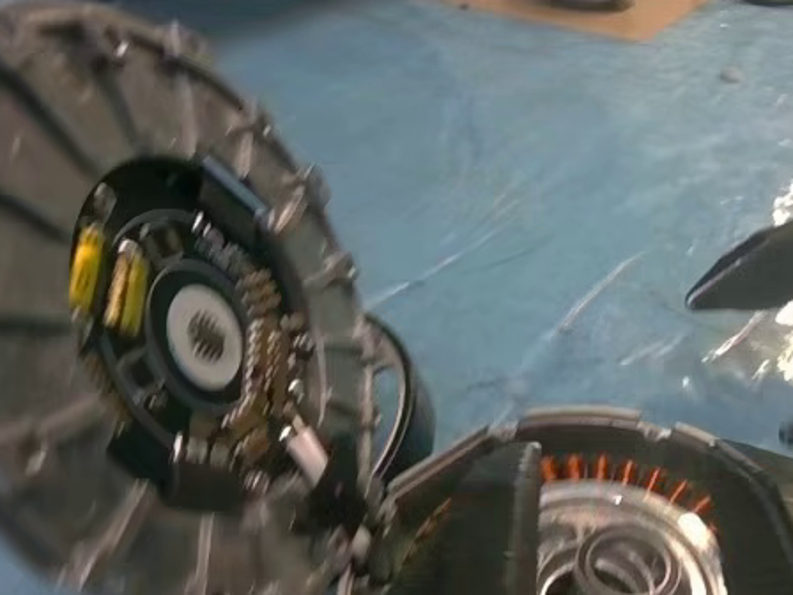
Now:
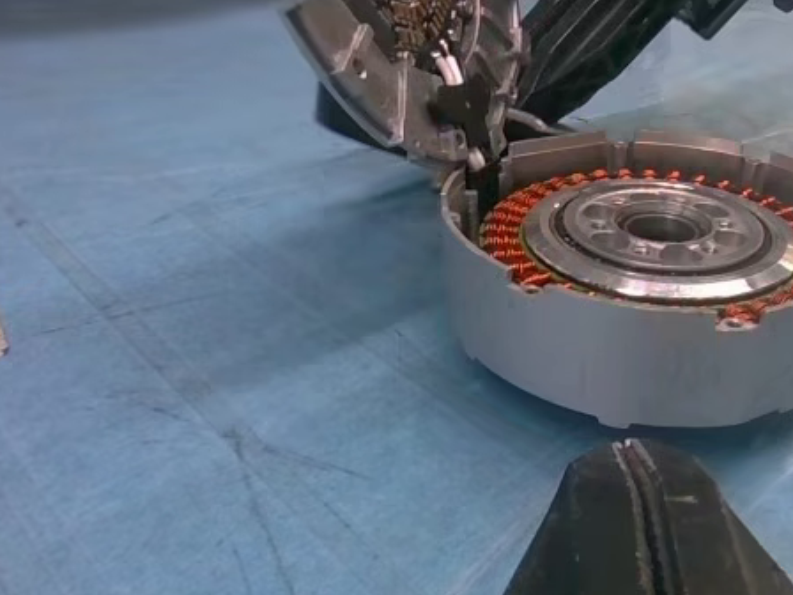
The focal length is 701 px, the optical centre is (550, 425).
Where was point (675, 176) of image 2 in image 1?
[575, 464]
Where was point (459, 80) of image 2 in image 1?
[322, 463]
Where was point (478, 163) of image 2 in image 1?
[363, 545]
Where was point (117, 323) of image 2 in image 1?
out of view
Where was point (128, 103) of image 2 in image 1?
out of view
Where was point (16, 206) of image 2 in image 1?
out of view
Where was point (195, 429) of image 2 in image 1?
out of view
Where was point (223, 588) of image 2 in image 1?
out of view
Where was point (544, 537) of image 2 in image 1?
on the gripper
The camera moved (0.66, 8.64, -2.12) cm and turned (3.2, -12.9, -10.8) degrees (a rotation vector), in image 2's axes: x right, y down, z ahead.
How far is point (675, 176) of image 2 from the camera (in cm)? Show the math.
In image 1: (575, 464)
Lens distortion: small
Corrected for the turn = (575, 464) rotated by (-3.2, 12.9, 10.8) degrees = (725, 525)
Disparity in y = 525 - 176 = 349 px
Pixels from centre = 525 - 425 = 100 px
Depth = (focal length · move down - pixels from centre · move ahead) / disparity = (701 · 8.64 - 100 · (-2.12)) / 349 = (6056.64 - (-212)) / 349 = 6268.64 / 349 = 18.0 cm
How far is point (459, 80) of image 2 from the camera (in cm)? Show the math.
In image 1: (322, 463)
Lens distortion: small
Corrected for the turn = (322, 463) rotated by (-3.2, 12.9, 10.8) degrees = (479, 473)
Disparity in y = 473 - 80 = 393 px
Pixels from centre = 473 - 425 = 48 px
Depth = (focal length · move down - pixels from centre · move ahead) / disparity = (701 · 8.64 - 48 · (-2.12)) / 393 = (6056.64 - (-101.76)) / 393 = 6158.4 / 393 = 15.7 cm
